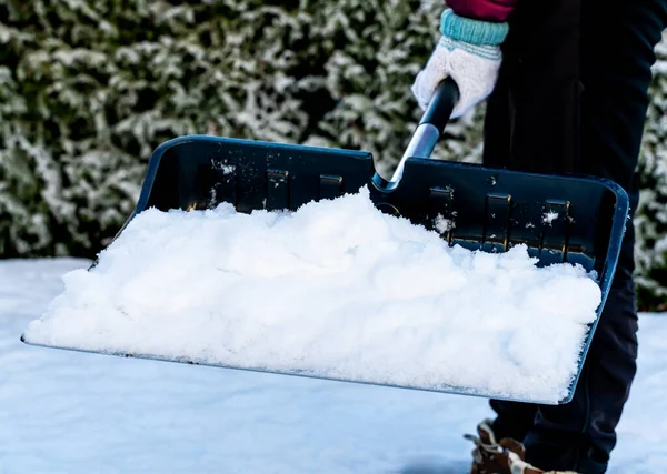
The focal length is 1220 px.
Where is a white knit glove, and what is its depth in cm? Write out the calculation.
Position in the image: (463, 61)
Endpoints: (425, 109), (488, 22)
Apparent span = √((488 − 425)² + (109 − 22)²) = 107 px
True span ≈ 12.8 cm
Depth = focal length × true span ÷ apparent span = 1220 × 12.8 ÷ 107 = 145.9 cm
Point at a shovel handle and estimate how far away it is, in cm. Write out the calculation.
Position in the image: (429, 125)
Endpoints: (389, 188), (455, 82)
Apparent span = √((455 − 389)² + (188 − 82)²) = 125 px
True span ≈ 14.2 cm
Depth = focal length × true span ÷ apparent span = 1220 × 14.2 ÷ 125 = 138.6 cm
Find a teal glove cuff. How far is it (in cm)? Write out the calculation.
Position in the image: (473, 29)
Endpoints: (440, 23), (506, 37)
Apparent span = √((506 − 440)² + (37 − 23)²) = 67 px
True span ≈ 7.8 cm
Depth = focal length × true span ÷ apparent span = 1220 × 7.8 ÷ 67 = 142.0 cm
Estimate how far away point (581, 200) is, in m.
1.255
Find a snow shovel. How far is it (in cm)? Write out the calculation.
Position in the image: (404, 195)
Endpoints: (150, 173), (621, 227)
Apparent span = √((621 − 150)² + (227 − 173)²) = 474 px
True span ≈ 50.4 cm
Depth = focal length × true span ÷ apparent span = 1220 × 50.4 ÷ 474 = 129.7 cm
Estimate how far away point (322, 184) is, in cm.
132.1
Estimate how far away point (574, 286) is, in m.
1.179
